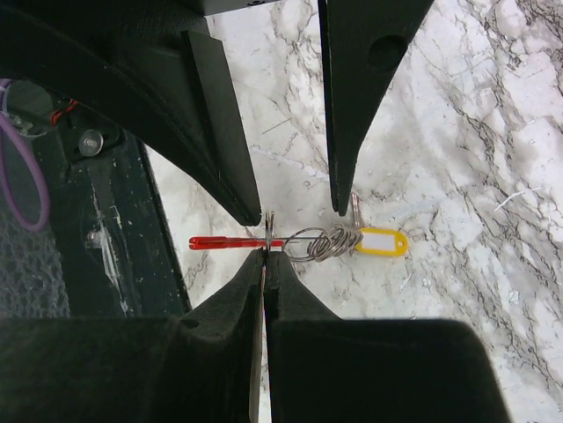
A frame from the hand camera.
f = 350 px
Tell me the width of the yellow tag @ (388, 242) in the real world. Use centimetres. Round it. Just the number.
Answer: 2
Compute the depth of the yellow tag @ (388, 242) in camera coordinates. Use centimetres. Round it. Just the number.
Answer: 30
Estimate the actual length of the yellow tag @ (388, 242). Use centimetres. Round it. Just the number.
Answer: 4
